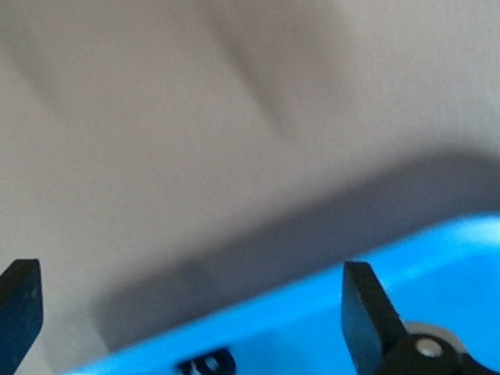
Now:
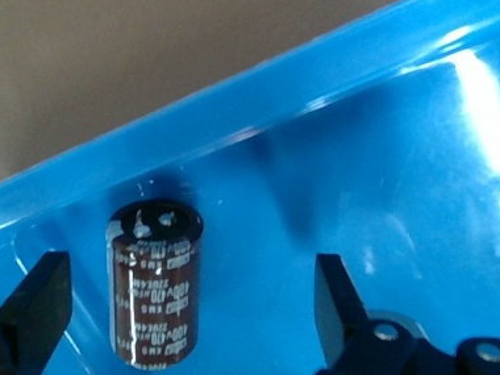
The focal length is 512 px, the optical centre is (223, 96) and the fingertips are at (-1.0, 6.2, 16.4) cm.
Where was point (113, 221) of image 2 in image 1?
[177, 370]
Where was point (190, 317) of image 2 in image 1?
out of view
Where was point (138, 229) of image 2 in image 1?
out of view
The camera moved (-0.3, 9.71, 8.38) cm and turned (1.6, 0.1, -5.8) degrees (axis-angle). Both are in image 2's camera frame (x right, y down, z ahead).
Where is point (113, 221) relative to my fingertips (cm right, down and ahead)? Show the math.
Same point in image 1: (177, 370)
Lens distortion: small
Without the rotation = (177, 370) rotated by (-1.6, -0.1, 5.8) degrees = (147, 382)
Shift in y = 382 - 221 = 161 px
Pixels from centre = 382 - 96 = 286 px
Depth = (focal length * move down - pixels from centre * move ahead) / shift = (512 * 9.71 - 286 * 8.38) / 161 = (4971.52 - 2396.68) / 161 = 2574.84 / 161 = 16.0 cm
Right of the camera = (x - centre x) * depth / focal length = (113 - 223) * 16.0 / 512 = -3.4 cm
Down from the camera = (y - centre y) * depth / focal length = (221 - 96) * 16.0 / 512 = 3.9 cm
From the fingertips = (right, down, depth) - fingertips = (-3.4, 3.9, 16.0) - (-1.0, 6.2, 16.4) = (-2.4, -2.3, -0.4) cm
Between the fingers? no
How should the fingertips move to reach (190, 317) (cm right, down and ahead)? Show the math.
Same point in image 1: out of view, so can't triangulate
Depth by eye ~ 16.1 cm
Right of the camera = (x - centre x) * depth / focal length = (190 - 223) * 16.1 / 512 = -1.0 cm
Down from the camera = (y - centre y) * depth / focal length = (317 - 96) * 16.1 / 512 = 6.9 cm
From the fingertips = (right, down, depth) - fingertips = (-1.0, 6.9, 16.1) - (-1.0, 6.2, 16.4) = (0.0, 0.7, -0.3) cm
Between the fingers? yes
